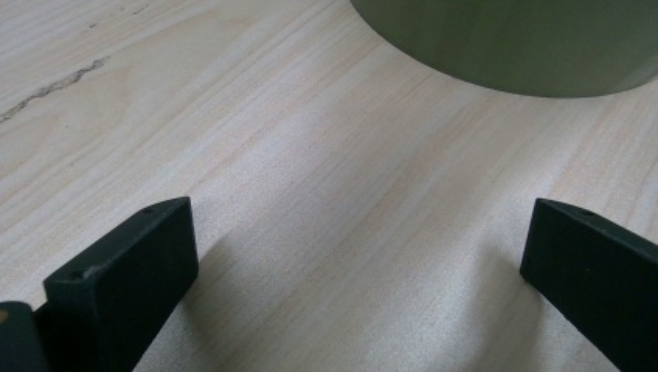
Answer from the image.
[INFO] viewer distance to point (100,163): 113 mm
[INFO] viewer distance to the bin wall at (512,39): 107 mm
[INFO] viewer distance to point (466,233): 102 mm
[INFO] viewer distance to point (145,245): 64 mm
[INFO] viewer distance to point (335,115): 122 mm
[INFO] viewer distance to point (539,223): 80 mm
